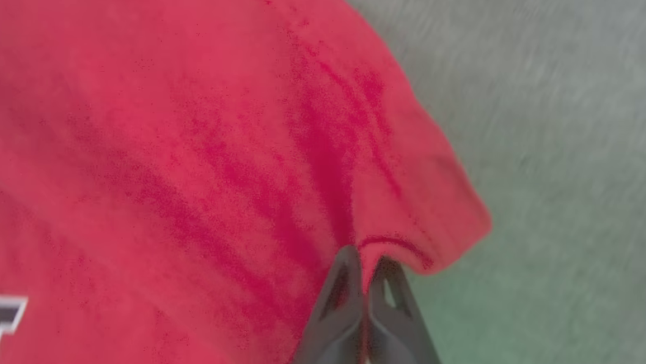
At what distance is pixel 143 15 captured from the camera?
0.493 ft

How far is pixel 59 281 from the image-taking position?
0.151 m

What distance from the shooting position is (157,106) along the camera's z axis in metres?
0.147

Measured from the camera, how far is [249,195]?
14.2 centimetres

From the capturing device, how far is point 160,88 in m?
0.147

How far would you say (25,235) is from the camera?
15.3cm

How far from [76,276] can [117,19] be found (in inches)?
3.64

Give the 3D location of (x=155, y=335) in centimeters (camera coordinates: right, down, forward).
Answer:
(-5.8, 5.3, 14.5)

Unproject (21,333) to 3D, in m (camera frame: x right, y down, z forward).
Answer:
(-0.107, 0.054, 0.151)

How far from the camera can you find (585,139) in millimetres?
144

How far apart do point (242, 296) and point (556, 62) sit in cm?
14.2

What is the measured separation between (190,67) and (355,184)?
0.233ft

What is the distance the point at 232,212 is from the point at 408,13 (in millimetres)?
97

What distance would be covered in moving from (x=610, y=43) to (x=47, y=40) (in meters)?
0.208

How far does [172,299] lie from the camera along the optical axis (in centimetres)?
14.2

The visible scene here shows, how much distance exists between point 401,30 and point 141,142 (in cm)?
10.2

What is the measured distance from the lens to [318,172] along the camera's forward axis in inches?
5.52

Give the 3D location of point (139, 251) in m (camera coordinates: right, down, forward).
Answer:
(-0.062, 0.024, 0.144)
